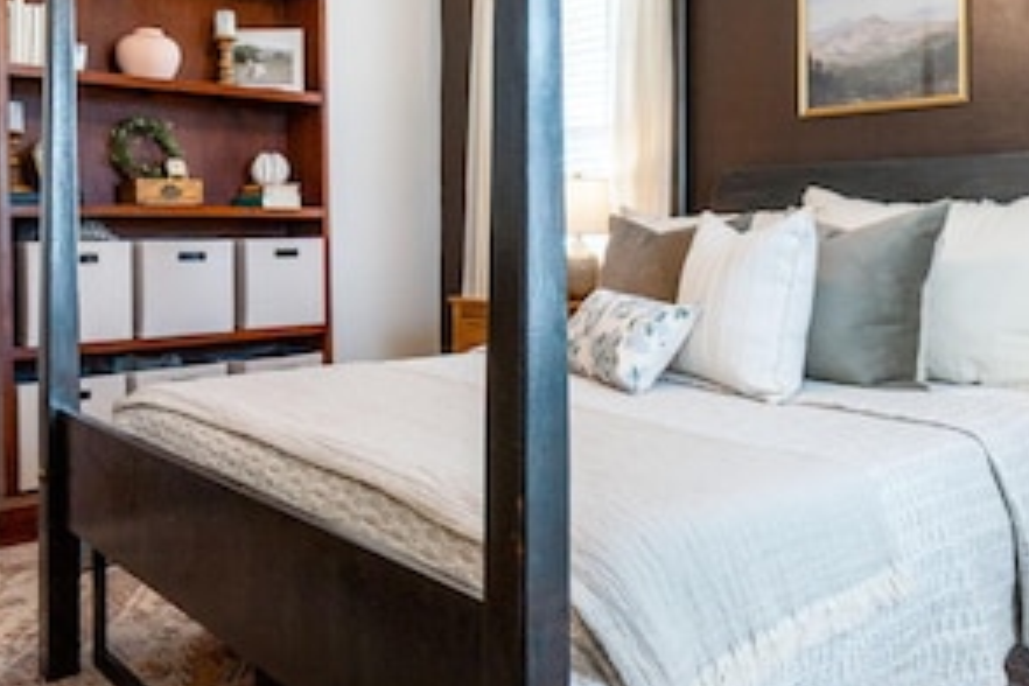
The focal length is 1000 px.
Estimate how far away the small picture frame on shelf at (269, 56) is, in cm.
410.5
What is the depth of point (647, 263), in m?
2.733
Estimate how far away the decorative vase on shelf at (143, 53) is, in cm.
374.8
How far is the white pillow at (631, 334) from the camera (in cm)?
237.5
